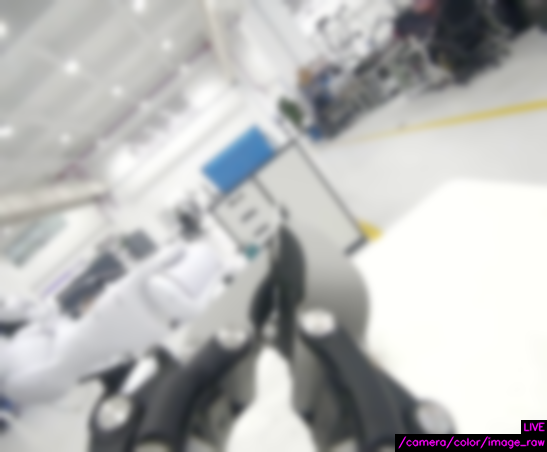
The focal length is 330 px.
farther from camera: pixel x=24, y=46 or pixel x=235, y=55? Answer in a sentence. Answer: That's pixel x=235, y=55.
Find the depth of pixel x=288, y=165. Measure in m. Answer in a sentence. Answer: It's roughly 2.02 meters from the lens.
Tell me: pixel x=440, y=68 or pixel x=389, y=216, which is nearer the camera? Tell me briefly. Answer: pixel x=389, y=216
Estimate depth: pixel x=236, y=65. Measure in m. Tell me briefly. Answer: About 5.94 meters from the camera.
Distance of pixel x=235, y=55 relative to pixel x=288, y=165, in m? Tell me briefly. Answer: Roughly 4.80 meters.
